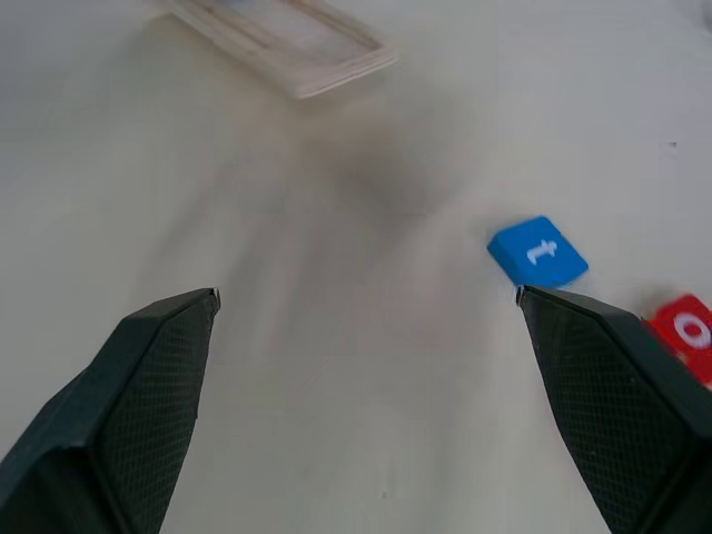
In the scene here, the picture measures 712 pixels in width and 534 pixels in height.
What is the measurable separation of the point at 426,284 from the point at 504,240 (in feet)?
0.14

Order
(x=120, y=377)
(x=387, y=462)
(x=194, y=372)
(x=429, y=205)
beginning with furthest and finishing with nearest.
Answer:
(x=429, y=205), (x=387, y=462), (x=194, y=372), (x=120, y=377)

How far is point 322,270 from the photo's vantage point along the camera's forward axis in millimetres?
176

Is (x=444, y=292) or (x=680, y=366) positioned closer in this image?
(x=680, y=366)

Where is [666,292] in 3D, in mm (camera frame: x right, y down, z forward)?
(139, 11, 191)

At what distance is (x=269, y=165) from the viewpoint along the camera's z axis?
20.2cm

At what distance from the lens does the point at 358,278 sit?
0.18 metres

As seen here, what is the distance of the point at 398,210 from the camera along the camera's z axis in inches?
7.85

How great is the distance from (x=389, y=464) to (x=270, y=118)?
0.17 metres

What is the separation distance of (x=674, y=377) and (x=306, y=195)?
157mm

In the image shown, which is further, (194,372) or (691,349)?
(691,349)

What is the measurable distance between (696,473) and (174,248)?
164 millimetres

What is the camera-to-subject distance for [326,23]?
0.28 m

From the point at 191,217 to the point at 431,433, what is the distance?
0.406 feet

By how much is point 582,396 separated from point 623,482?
1.5cm

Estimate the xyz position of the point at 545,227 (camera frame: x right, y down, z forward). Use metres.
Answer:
(0.088, -0.018, 0.197)

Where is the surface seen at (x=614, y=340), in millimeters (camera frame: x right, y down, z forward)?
(42, 12, 68)

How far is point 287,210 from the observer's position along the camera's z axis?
189 millimetres

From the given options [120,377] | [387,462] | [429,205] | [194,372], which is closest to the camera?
[120,377]

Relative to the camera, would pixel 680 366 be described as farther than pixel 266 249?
No

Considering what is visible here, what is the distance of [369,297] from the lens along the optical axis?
0.17 metres

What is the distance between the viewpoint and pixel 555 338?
0.09 meters

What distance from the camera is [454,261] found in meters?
0.19
